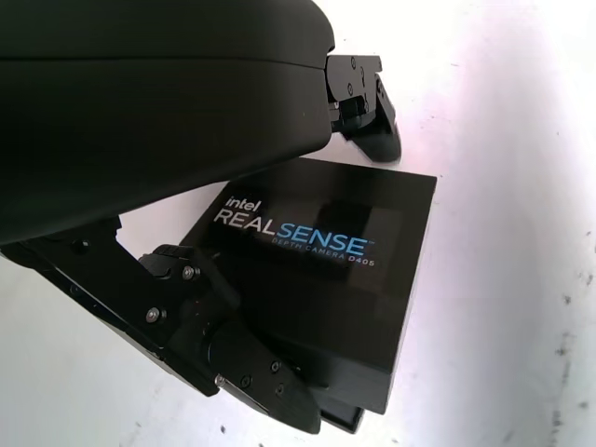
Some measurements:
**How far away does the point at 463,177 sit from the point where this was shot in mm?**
Approximately 241 millimeters.

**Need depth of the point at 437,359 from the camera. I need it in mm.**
Approximately 219 millimeters.

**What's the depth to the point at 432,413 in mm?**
Approximately 211 millimeters.

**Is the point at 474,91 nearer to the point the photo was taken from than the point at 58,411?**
No.

